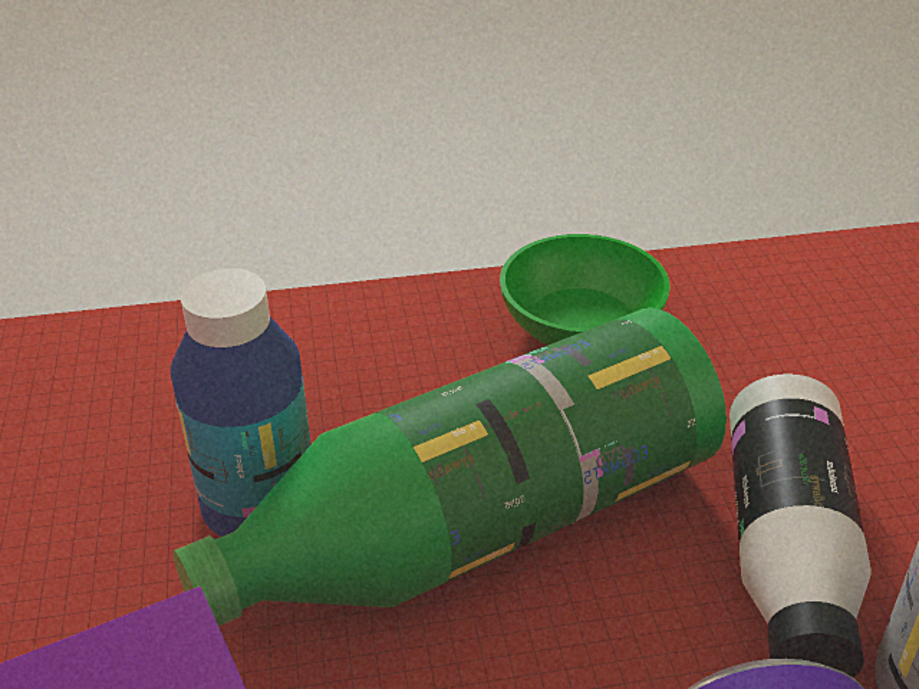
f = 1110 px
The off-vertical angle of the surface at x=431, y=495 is 45°.
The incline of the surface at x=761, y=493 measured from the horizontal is 46°.
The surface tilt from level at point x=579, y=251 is 69°.
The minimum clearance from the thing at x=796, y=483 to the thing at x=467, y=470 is 0.6 centimeters.
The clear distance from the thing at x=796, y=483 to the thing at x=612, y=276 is 6.1 centimeters.
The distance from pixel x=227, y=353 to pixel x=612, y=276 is 23.5 centimeters.
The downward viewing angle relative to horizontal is 39°.
